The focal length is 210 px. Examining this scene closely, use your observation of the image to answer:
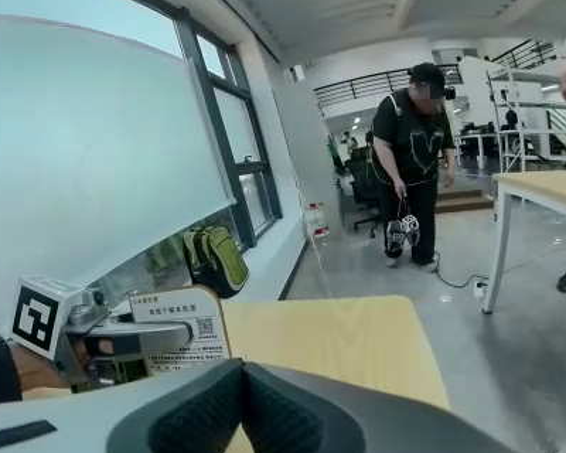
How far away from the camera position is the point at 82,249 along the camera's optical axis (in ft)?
1.976

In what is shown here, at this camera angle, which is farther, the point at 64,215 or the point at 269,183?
the point at 269,183

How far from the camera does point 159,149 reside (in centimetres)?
107.5

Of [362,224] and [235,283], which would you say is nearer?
[235,283]

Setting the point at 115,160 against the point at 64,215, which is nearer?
the point at 64,215

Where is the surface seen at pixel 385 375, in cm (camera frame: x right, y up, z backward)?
(10.8, -14.3, -17.6)

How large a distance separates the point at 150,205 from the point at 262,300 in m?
0.831

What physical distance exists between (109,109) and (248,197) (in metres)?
1.410

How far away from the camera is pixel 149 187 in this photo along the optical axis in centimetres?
97.9

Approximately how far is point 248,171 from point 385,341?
1996 millimetres

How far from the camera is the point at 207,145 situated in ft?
5.045

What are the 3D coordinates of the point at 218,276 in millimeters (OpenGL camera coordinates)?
(-318, -248, -1004)

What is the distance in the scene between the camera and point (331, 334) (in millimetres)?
248

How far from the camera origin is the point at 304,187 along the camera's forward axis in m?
2.439

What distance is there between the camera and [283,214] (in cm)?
258.2

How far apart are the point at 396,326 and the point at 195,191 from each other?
53.48 inches

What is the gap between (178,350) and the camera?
180 mm

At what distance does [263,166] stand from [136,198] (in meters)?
1.668

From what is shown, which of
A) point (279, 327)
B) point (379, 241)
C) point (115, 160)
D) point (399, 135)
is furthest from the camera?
point (379, 241)

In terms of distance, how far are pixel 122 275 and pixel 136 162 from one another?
0.585m

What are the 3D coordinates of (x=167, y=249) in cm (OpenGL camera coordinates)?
(-66.7, -12.4, -111.8)

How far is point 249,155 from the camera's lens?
2.183 meters

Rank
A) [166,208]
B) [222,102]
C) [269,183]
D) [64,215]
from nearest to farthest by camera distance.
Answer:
[64,215] → [166,208] → [222,102] → [269,183]
